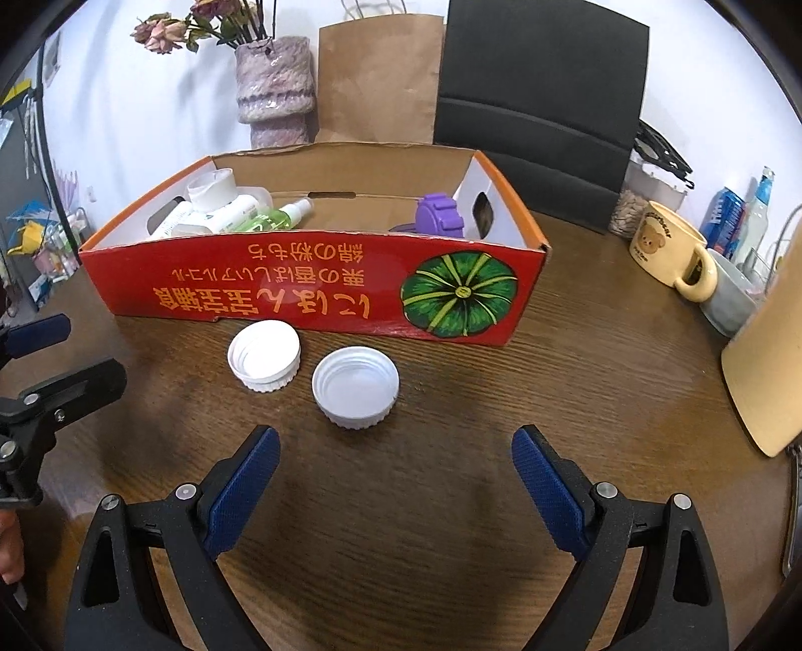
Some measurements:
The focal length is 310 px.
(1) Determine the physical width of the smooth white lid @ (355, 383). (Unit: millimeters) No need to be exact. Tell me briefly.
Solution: Width-wise, the smooth white lid @ (355, 383) comes in at 40 mm.
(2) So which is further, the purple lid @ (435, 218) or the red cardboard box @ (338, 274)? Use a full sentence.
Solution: Comparing the red cardboard box @ (338, 274) and the purple lid @ (435, 218), the more distant object is the purple lid.
